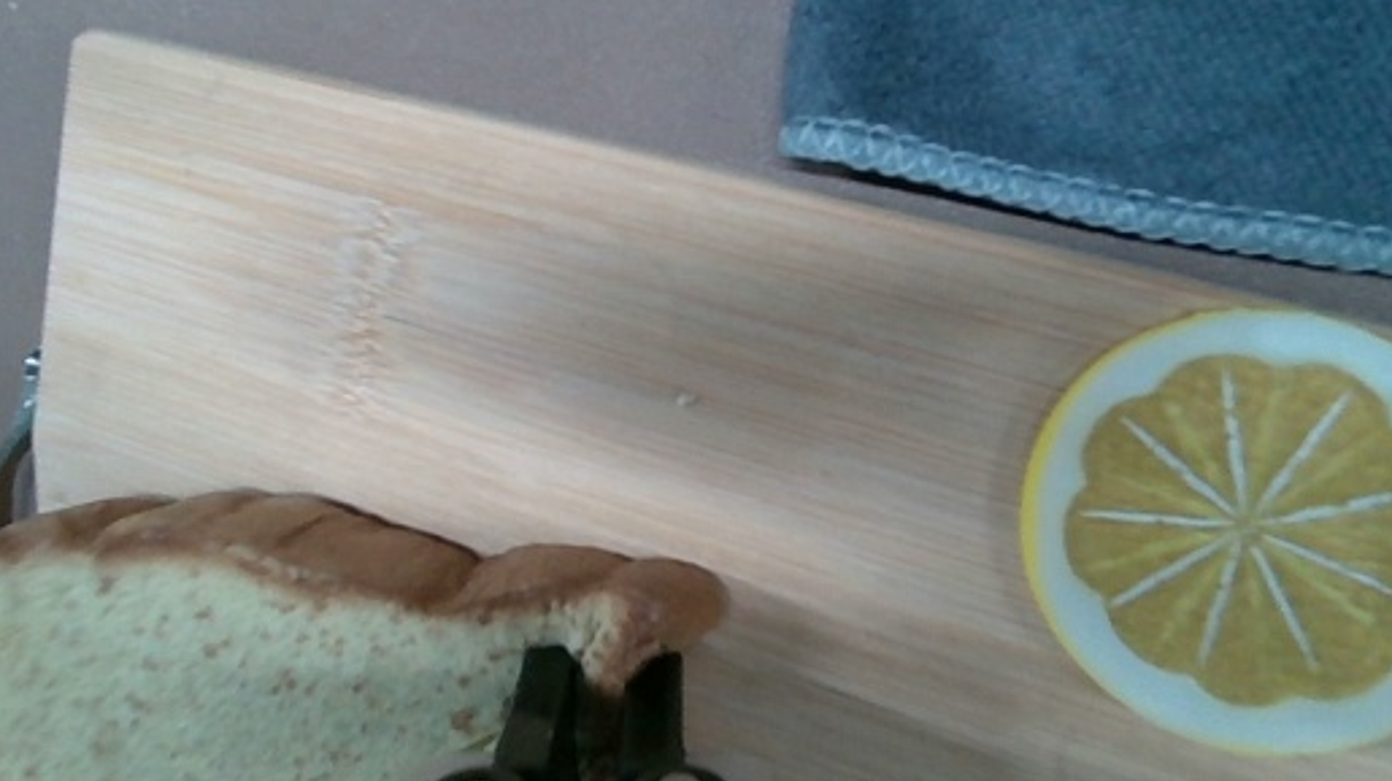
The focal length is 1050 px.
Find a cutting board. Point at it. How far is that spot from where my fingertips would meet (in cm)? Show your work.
Where the fingertips would meet: at (604, 703), depth: about 16.4 cm
Cutting board: at (495, 333), depth: about 16.8 cm
Forward = object depth - fingertip depth = 16.8 - 16.4 = 0.4 cm
Right of the fingertips: about -1.8 cm
Down from the fingertips: about -5.8 cm
Straight-line distance = sqrt(forward^2 + right^2 + down^2) = sqrt(0.4^2 + (-1.8)^2 + (-5.8)^2) = 6.1 cm
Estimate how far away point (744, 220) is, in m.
0.154
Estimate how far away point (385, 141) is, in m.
0.171
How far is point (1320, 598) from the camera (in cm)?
13.2
